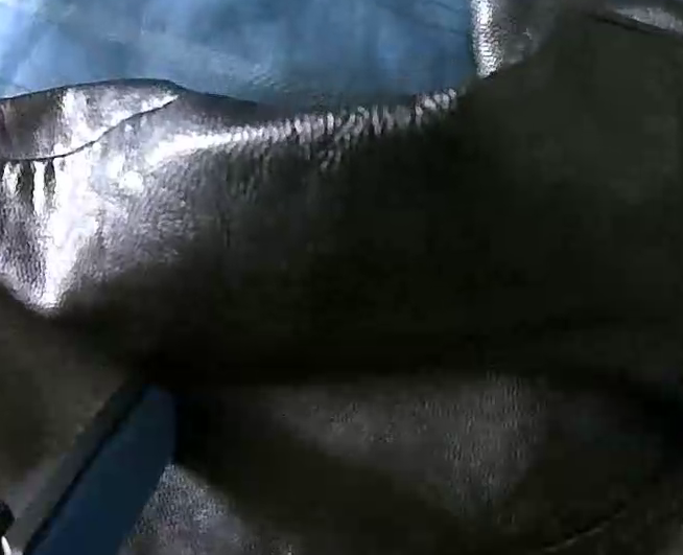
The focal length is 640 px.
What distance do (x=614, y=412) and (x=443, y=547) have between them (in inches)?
1.55

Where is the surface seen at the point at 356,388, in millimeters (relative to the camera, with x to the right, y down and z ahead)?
(2, 20, 114)

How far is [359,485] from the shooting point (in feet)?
0.361

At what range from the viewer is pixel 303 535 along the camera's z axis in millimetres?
110

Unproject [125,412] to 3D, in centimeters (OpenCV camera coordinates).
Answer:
(-3.6, 2.3, 10.1)

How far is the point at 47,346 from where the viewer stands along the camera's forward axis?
11.6 cm

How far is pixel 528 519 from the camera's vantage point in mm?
107

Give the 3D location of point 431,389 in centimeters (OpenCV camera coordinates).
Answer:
(1.6, 2.0, 11.1)

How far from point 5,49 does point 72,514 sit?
93 millimetres

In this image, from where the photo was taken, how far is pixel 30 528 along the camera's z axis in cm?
7.3

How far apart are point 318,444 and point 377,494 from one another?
14 mm

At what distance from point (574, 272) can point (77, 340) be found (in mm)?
91

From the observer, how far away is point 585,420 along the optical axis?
0.107 meters

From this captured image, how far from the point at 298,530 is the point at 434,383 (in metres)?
0.037

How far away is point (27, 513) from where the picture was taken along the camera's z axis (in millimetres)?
75

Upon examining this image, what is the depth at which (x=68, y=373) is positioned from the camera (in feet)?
0.380

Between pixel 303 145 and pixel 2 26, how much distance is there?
80 millimetres

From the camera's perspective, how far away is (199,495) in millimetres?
114
